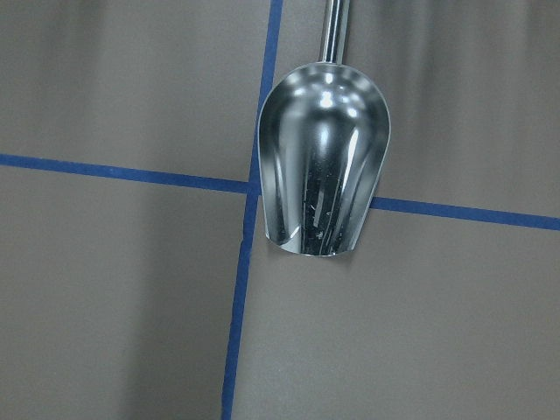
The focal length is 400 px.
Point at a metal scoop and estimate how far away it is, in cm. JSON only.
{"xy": [325, 175], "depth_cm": 30.6}
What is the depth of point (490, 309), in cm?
32.8
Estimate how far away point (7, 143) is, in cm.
35.6
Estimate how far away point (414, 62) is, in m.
0.334
